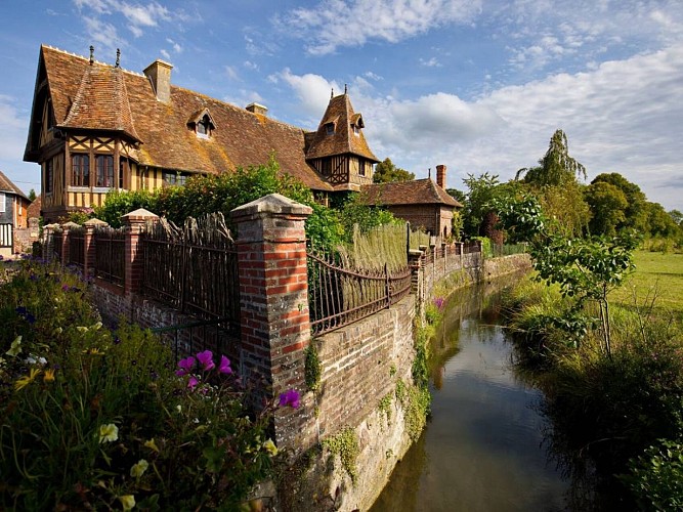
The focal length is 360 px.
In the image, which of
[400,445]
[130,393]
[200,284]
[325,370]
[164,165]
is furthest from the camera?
[164,165]

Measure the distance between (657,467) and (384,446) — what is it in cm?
306

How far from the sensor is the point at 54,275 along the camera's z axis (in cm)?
699

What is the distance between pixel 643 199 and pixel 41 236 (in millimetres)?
62722

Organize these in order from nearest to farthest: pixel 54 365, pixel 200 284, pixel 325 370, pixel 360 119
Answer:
1. pixel 54 365
2. pixel 325 370
3. pixel 200 284
4. pixel 360 119

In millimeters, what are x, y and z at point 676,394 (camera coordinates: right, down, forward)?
(4355, 1805, 4711)

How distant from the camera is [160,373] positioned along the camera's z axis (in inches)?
96.2

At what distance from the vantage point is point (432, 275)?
1617 cm

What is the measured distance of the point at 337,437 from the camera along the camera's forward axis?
398 cm

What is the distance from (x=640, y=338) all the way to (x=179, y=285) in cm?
783

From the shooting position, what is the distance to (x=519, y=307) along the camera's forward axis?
46.0 feet

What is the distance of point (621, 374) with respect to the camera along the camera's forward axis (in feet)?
18.8

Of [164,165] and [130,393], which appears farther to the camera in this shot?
[164,165]

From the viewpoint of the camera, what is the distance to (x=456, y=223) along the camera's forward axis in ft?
103

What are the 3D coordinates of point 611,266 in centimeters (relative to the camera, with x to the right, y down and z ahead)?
(472, 19, 632)

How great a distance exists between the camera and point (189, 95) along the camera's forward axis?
22.3m

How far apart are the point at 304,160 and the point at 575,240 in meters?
22.9

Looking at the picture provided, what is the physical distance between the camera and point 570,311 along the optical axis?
23.9ft

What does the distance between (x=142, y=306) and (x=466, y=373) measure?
7.53 metres

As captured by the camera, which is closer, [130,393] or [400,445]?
[130,393]

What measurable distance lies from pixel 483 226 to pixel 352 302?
3374 centimetres

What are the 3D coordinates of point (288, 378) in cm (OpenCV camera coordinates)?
(-49, 112, 333)

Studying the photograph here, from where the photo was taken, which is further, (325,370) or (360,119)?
(360,119)
